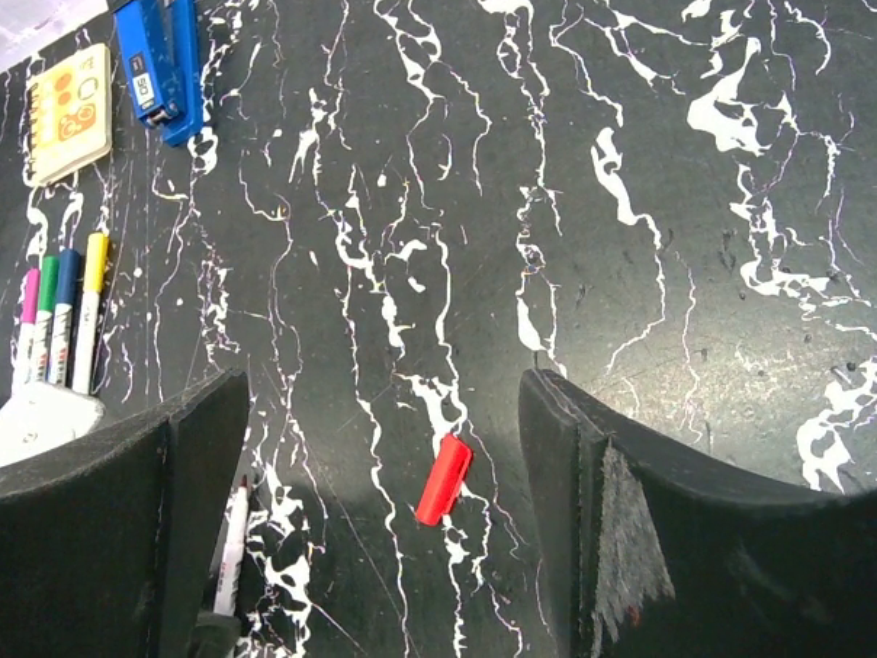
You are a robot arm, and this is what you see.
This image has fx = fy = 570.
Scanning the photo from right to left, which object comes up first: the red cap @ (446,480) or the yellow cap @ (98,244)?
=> the red cap
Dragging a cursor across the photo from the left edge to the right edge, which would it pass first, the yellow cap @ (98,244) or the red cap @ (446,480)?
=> the yellow cap
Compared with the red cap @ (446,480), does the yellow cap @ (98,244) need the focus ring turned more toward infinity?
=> yes
